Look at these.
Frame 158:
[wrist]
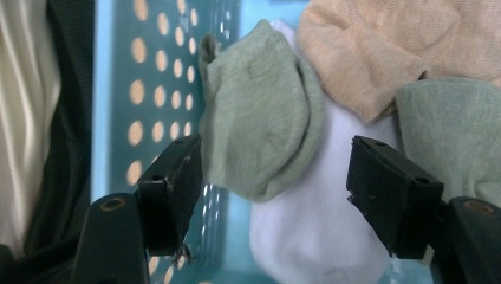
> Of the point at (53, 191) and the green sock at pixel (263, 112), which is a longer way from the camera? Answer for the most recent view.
point at (53, 191)
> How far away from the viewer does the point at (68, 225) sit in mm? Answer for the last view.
217
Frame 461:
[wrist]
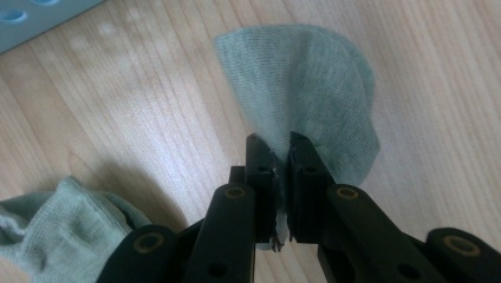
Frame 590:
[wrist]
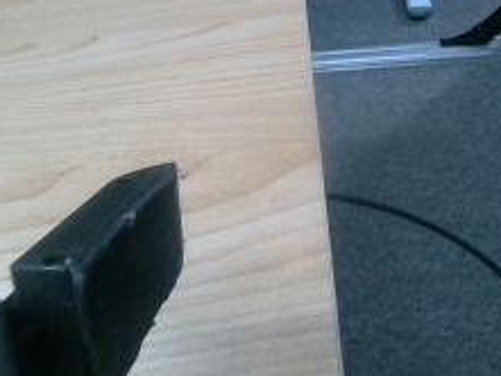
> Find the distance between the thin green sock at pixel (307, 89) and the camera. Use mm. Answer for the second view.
82
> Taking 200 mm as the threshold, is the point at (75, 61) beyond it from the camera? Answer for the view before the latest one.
no
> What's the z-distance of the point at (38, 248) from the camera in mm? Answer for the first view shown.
219
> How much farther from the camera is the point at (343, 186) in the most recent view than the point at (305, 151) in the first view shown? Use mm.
914
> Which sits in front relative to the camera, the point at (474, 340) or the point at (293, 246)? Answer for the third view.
point at (293, 246)
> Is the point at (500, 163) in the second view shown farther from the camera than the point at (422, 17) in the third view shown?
no
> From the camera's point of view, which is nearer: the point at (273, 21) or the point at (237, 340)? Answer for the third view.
point at (237, 340)
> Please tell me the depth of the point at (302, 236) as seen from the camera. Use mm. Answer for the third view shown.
156
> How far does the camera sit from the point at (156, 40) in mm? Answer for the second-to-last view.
120
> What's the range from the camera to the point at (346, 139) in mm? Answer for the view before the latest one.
87
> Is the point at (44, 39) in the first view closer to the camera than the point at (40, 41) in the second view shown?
no
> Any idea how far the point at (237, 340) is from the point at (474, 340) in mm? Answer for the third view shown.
744
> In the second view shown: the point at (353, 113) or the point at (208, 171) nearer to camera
point at (353, 113)
